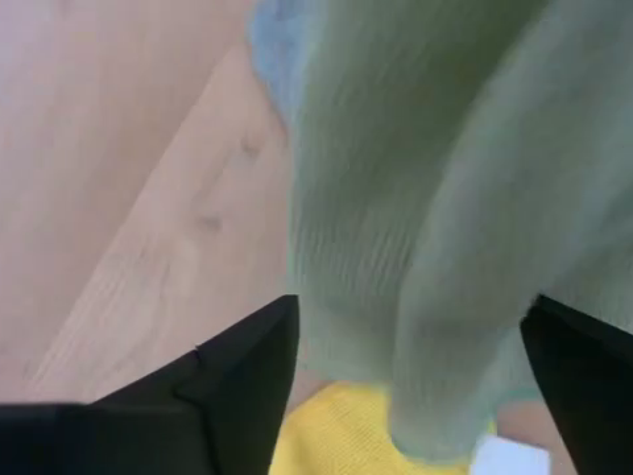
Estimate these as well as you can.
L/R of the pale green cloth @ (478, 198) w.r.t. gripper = right
